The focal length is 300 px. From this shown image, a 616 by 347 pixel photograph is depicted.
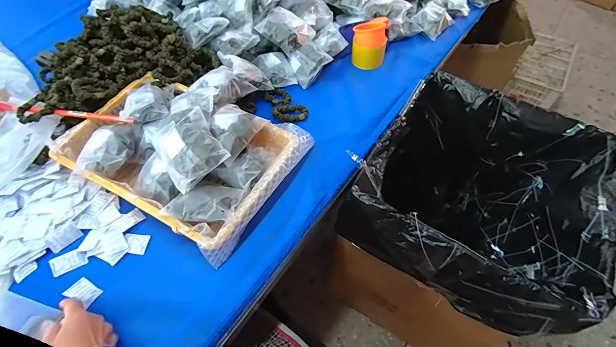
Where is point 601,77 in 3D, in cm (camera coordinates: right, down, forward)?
(178.0, -58.3, 182.2)

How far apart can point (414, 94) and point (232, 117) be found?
415 millimetres

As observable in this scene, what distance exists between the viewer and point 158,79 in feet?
2.111

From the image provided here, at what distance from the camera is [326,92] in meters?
0.728

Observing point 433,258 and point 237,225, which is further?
point 433,258

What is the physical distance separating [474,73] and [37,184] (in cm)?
143.2

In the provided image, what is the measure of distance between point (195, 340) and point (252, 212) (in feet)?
0.653

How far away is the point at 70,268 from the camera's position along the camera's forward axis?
48.4 cm

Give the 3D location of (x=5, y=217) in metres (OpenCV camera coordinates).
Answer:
(-0.537, 0.077, 0.534)

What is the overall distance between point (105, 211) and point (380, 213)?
0.496m

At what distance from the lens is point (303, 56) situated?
2.419ft

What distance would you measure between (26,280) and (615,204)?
0.997 m

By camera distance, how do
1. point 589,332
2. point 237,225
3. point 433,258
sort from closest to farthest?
point 237,225, point 433,258, point 589,332

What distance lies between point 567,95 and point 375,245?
74.67 inches

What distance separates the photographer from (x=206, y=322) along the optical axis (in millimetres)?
443

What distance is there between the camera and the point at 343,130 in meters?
0.656

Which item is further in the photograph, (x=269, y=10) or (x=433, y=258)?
(x=269, y=10)

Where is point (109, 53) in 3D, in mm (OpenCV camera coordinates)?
(-424, -255, 641)

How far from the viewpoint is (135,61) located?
655 mm

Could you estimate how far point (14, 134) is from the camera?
60.8 centimetres

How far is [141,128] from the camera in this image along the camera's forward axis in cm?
58.2

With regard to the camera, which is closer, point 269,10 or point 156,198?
point 156,198

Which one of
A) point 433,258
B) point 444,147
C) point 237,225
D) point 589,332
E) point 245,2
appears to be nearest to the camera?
point 237,225
